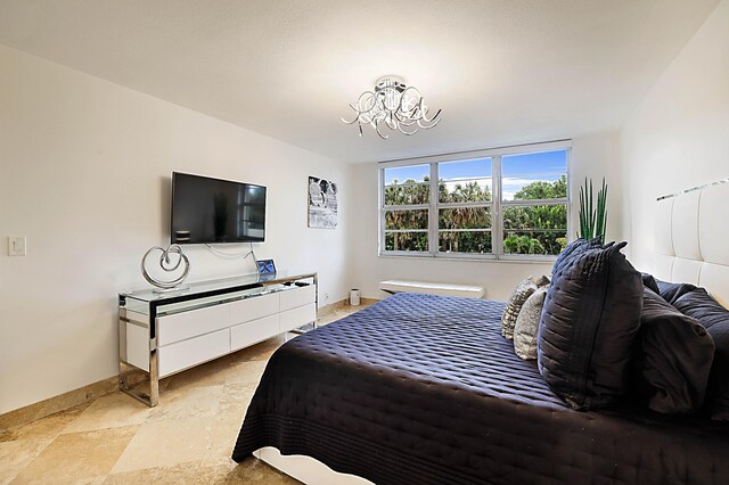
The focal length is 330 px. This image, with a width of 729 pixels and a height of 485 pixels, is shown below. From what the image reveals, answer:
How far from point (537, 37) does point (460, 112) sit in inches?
48.5

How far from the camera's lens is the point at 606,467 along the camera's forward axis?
1010 millimetres

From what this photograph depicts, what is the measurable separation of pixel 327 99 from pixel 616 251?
8.24 ft

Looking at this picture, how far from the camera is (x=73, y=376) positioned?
240 centimetres

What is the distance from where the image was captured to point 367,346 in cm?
174

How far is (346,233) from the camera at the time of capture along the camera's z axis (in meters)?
5.71

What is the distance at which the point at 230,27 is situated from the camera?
6.31 feet

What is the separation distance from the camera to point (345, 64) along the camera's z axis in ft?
7.59

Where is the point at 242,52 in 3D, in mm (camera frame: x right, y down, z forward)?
(-814, -1260, 2182)

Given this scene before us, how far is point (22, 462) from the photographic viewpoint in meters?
1.79

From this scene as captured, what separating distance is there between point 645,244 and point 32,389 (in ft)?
15.9

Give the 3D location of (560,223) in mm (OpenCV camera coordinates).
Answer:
(2653, -254, 4434)

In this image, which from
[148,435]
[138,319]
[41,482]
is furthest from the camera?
[138,319]

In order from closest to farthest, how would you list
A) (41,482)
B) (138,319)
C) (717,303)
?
1. (717,303)
2. (41,482)
3. (138,319)

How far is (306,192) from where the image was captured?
186 inches

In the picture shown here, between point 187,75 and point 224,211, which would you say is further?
point 224,211

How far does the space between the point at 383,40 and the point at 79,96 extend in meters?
2.27

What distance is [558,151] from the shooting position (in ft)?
14.5

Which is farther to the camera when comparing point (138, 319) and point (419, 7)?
point (138, 319)

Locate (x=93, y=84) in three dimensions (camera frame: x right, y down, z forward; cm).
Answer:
(-206, -120, 250)

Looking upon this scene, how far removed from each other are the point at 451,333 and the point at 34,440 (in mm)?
2611

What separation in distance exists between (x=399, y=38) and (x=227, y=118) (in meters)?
2.19

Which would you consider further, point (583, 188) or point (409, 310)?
point (583, 188)
